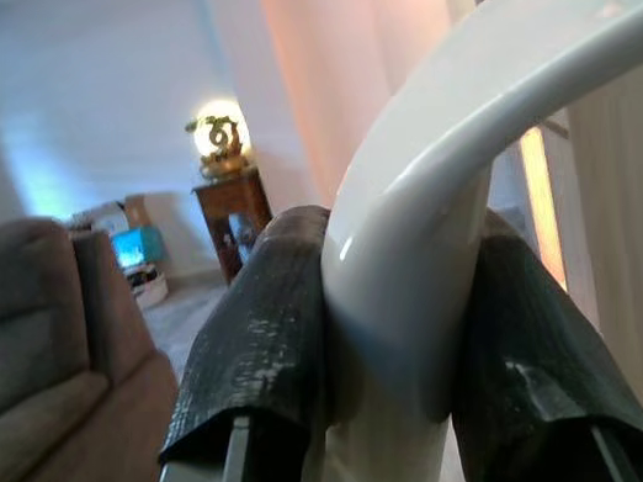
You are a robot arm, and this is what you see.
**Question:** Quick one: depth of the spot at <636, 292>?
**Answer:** 937 mm

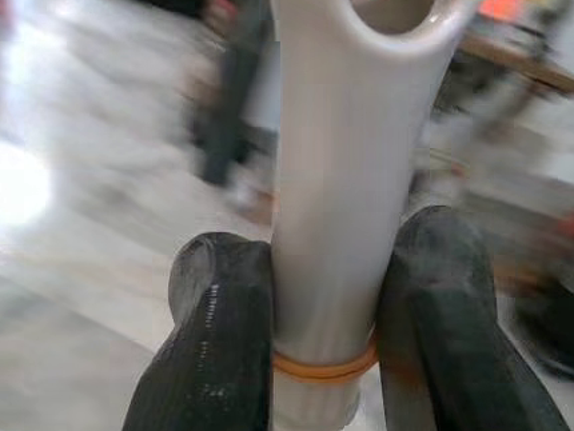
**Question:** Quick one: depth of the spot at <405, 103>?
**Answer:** 73 mm

